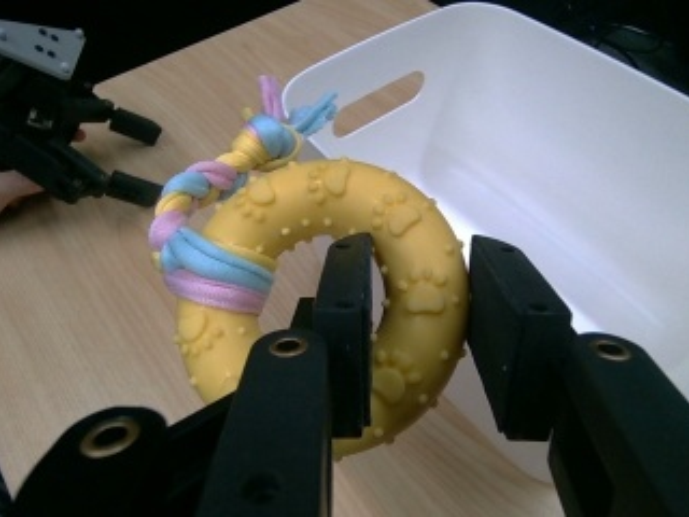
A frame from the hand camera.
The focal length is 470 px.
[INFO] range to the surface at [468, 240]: 37 centimeters
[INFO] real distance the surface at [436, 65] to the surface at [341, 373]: 31 centimeters
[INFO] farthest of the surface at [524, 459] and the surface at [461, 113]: The surface at [461, 113]
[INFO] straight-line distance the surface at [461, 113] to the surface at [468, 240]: 10 centimeters
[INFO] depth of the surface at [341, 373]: 8 centimeters
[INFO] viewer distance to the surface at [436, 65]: 33 centimeters
